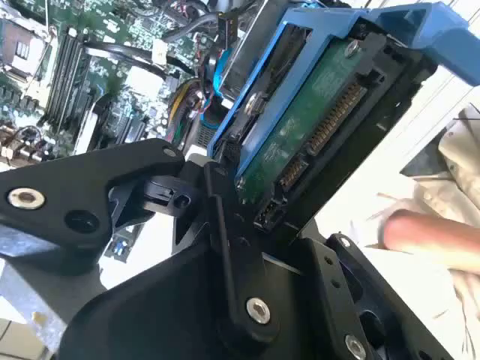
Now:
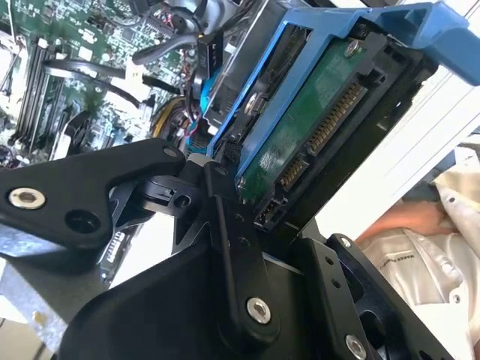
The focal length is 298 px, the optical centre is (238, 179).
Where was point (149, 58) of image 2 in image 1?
[177, 36]
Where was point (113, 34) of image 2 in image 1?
[134, 24]
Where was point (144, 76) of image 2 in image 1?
[167, 56]
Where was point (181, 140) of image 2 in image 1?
[194, 120]
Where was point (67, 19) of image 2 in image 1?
[93, 10]
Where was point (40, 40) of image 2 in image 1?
[71, 29]
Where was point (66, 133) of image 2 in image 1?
[94, 111]
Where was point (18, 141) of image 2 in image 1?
[46, 122]
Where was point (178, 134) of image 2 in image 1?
[191, 116]
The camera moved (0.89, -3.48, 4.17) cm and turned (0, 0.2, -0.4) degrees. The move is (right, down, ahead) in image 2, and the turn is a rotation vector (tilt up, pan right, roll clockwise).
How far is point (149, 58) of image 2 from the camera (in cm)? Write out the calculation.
Same point in image 1: (177, 36)
Lens distortion: small
Without the rotation = (177, 36) rotated by (0, -0.2, 0.4) degrees = (177, 35)
Parallax in x = 177 - 149 = 28 px
Pixels from centre = 177 - 238 = -61 px
Depth = (focal length * move right - pixels from centre * move ahead) / parallax = (298 * 0.89 - (-61) * 4.17) / 28 = (265.22 - (-254.37)) / 28 = 519.59 / 28 = 18.6 cm
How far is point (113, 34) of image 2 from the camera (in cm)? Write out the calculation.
Same point in image 1: (134, 24)
Lens distortion: small
Without the rotation = (134, 24) rotated by (0, -0.2, 0.4) degrees = (134, 23)
Parallax in x = 134 - 113 = 21 px
Pixels from centre = 134 - 238 = -104 px
Depth = (focal length * move right - pixels from centre * move ahead) / parallax = (298 * 0.89 - (-104) * 4.17) / 21 = (265.22 - (-433.68)) / 21 = 698.9 / 21 = 33.3 cm
